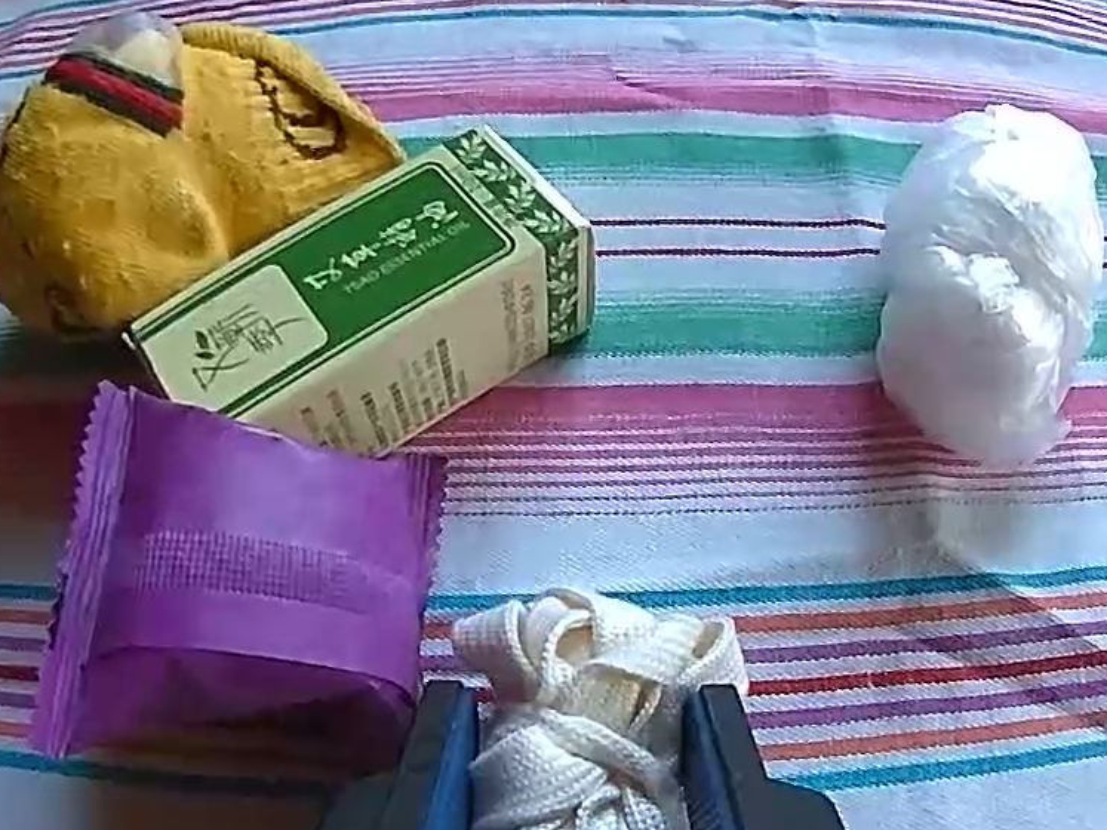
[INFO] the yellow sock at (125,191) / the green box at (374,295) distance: 4.7 centimeters
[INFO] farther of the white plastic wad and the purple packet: The white plastic wad
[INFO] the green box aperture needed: 4.1 centimeters
